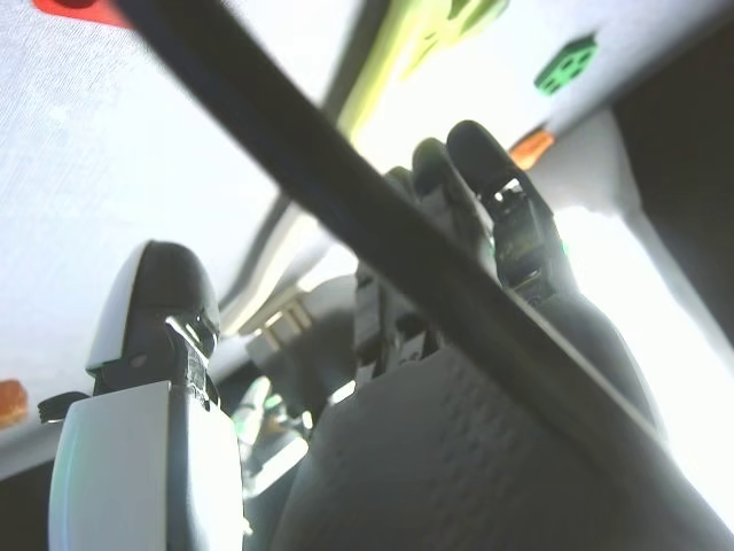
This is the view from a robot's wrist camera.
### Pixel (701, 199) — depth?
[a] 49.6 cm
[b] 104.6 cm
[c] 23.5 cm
a

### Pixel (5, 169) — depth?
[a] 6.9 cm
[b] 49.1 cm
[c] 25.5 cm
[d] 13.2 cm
d

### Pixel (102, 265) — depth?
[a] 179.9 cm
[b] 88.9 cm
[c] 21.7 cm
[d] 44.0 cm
c

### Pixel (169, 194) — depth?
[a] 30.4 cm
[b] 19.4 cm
b

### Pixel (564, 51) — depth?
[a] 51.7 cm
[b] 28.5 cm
b

